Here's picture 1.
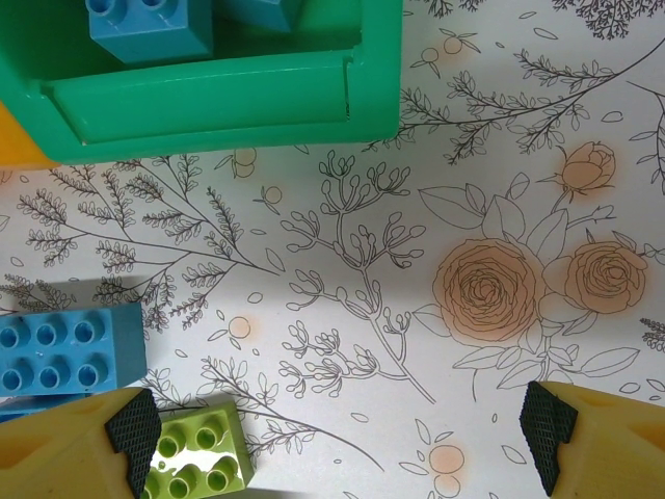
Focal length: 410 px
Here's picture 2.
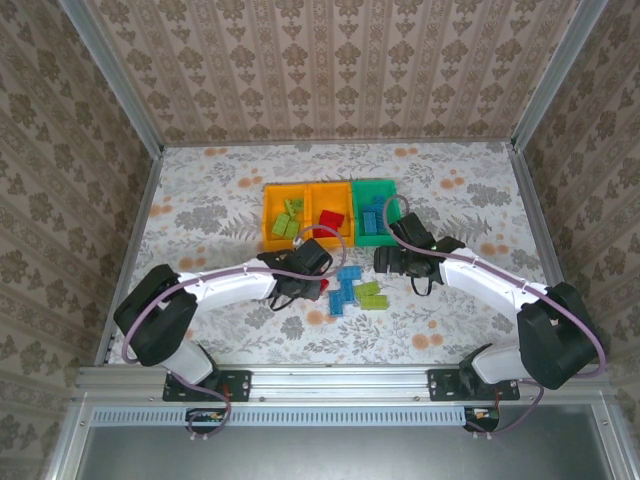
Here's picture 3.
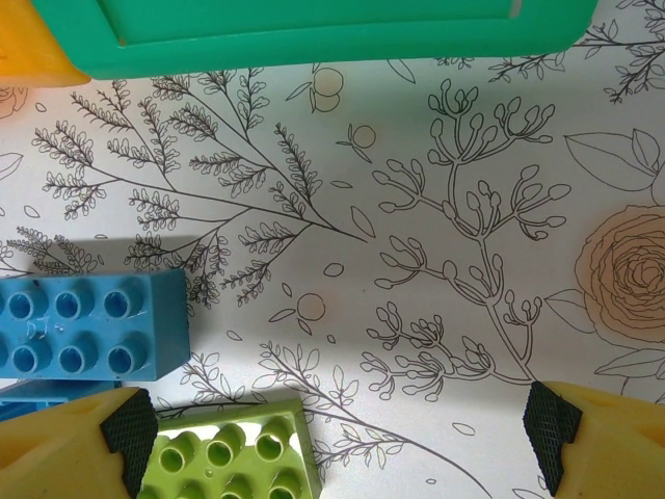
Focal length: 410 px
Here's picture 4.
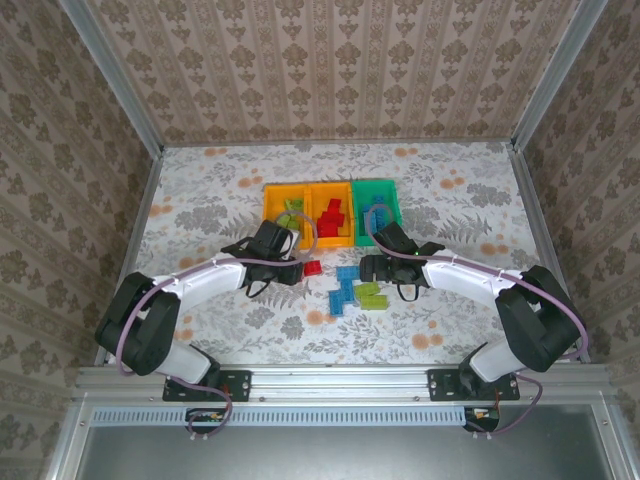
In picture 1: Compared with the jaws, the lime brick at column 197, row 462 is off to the left.
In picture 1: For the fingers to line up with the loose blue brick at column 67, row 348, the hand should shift 102 millimeters to the left.
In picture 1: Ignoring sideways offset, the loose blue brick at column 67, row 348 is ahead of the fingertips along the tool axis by 54 millimeters.
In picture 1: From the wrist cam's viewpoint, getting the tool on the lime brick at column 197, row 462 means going down.
